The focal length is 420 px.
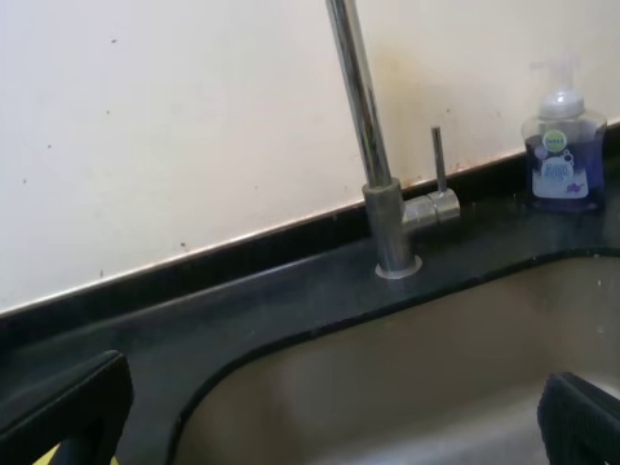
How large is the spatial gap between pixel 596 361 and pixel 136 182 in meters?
0.508

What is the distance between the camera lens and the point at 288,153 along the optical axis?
1.556 feet

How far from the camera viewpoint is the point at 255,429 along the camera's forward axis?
37.7cm

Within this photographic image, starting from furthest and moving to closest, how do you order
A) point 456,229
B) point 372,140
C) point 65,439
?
point 456,229 → point 372,140 → point 65,439

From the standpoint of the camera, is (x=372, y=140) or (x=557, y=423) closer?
(x=557, y=423)

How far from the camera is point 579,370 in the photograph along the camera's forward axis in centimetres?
40.3

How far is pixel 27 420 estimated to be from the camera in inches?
2.78

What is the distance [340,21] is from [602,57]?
349 millimetres

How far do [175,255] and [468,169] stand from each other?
36.1 centimetres

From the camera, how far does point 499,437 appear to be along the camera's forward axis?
0.406 meters

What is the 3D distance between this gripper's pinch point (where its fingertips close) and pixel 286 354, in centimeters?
28.9

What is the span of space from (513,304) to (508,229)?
8.9 centimetres

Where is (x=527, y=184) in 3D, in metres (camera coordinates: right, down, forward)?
(0.253, -0.056, 0.476)

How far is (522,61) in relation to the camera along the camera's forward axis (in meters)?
0.470

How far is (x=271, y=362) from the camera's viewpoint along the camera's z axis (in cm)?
37.5

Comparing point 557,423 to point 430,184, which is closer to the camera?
point 557,423

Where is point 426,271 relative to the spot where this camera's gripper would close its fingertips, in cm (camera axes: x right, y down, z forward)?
(10.8, 0.7, 30.8)

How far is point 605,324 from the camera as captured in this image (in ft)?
1.260

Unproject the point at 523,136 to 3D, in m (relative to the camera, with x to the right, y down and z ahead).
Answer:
(0.244, -0.110, 0.468)

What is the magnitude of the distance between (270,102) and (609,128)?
414mm

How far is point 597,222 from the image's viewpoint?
0.405 metres

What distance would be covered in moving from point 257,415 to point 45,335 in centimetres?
28.8

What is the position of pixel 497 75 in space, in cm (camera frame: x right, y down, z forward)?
(21.6, -18.0, 47.3)

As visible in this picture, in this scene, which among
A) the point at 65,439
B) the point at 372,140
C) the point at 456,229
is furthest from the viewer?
the point at 456,229

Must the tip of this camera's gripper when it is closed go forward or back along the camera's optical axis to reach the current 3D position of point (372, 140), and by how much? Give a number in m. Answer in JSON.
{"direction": "forward", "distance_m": 0.278}

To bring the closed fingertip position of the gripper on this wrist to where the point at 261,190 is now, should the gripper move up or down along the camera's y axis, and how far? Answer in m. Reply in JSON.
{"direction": "up", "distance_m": 0.079}
